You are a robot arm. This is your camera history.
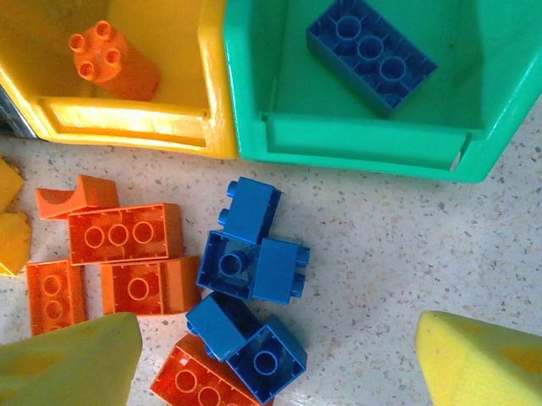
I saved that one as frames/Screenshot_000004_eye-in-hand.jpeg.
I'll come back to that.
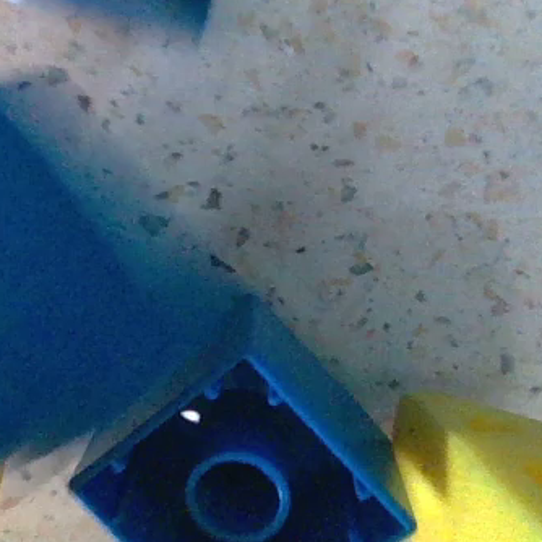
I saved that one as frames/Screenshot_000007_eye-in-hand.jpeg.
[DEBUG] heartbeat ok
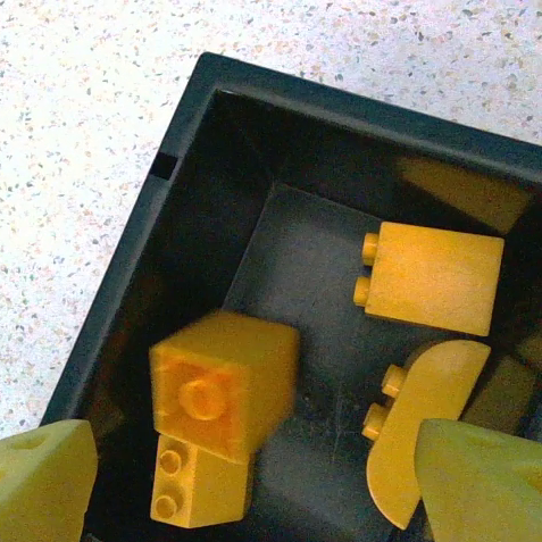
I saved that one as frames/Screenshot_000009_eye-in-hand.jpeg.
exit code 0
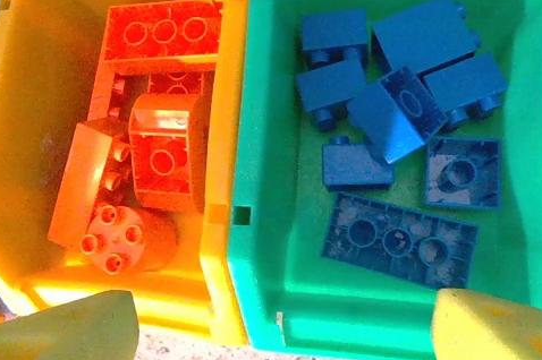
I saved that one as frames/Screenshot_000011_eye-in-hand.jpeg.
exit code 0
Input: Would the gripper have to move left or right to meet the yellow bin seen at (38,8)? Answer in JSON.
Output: {"estimate": "left"}
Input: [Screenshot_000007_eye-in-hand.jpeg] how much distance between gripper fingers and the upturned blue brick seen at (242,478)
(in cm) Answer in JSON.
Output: {"estimate_cm": 1.0}
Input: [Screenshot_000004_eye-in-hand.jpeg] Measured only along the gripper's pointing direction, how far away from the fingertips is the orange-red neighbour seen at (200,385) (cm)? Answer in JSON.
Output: {"estimate_cm": 5.3}
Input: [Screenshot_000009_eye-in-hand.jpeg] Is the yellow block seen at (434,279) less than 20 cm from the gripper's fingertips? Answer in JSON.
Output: {"estimate": true}
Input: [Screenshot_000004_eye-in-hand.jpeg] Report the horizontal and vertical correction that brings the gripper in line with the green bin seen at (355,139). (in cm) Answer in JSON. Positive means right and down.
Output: {"right_cm": 3.7, "down_cm": -3.2}
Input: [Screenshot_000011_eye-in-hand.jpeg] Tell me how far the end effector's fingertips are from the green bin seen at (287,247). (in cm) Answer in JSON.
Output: {"estimate_cm": 12.2}
